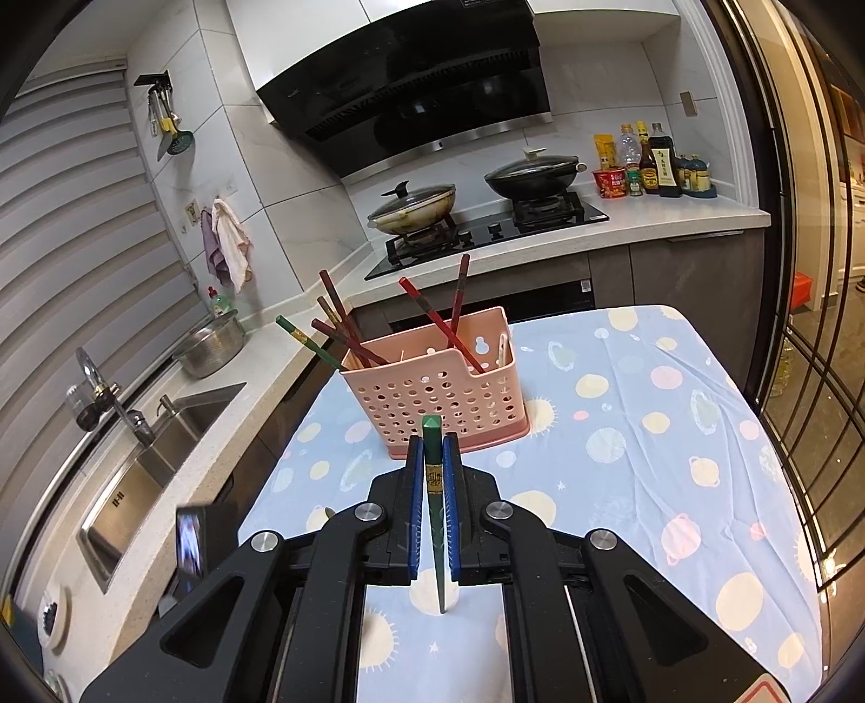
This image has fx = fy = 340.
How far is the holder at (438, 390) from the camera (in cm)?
38.5
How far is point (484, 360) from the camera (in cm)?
39.7
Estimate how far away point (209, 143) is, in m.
0.699
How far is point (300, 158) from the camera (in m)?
1.005
